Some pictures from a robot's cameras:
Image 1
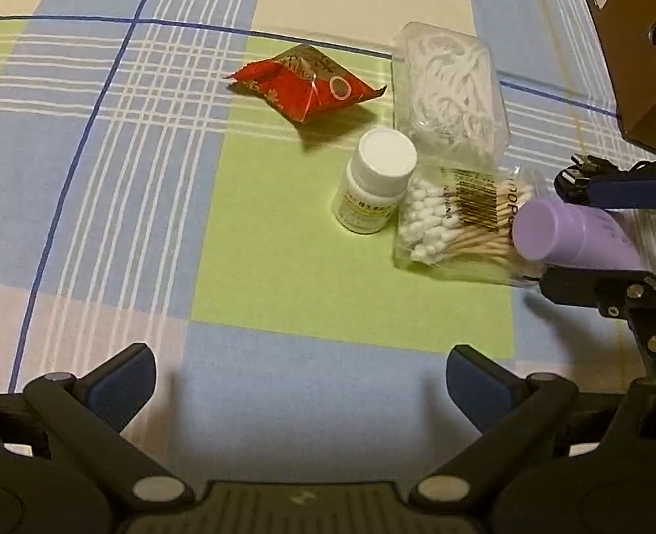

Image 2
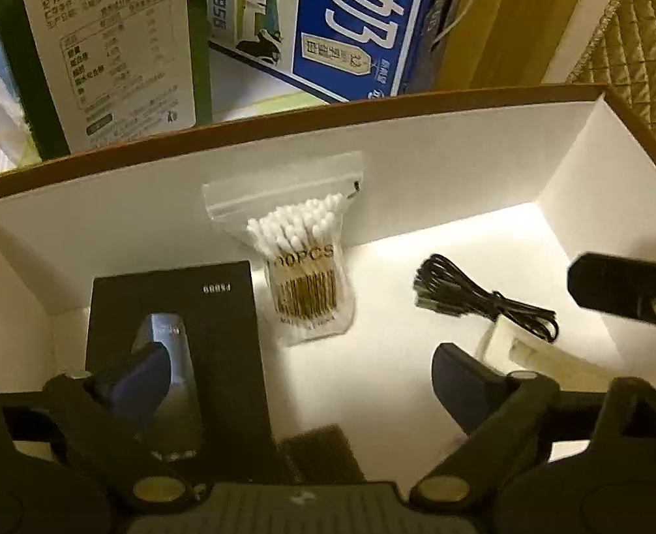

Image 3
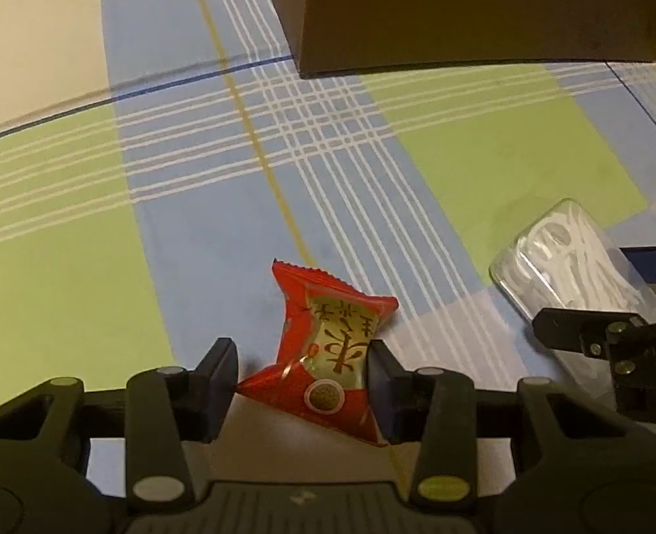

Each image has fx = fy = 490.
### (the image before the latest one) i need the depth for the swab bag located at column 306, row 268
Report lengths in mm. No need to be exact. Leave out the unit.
226

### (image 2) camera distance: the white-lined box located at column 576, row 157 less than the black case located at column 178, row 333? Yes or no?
no

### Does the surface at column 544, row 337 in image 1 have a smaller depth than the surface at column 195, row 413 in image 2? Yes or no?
no

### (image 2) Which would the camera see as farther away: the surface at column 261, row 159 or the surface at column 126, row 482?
surface at column 261, row 159

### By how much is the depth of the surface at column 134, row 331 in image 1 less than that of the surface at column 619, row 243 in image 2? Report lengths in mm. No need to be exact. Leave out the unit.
76

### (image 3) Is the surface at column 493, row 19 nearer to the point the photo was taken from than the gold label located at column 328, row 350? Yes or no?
no

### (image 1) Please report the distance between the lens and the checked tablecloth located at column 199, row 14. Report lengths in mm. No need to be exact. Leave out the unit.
259

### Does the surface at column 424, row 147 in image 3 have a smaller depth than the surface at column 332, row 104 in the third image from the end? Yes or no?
no

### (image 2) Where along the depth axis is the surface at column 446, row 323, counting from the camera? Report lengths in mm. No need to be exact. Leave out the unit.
281

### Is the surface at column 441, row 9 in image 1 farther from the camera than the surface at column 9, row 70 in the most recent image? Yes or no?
yes

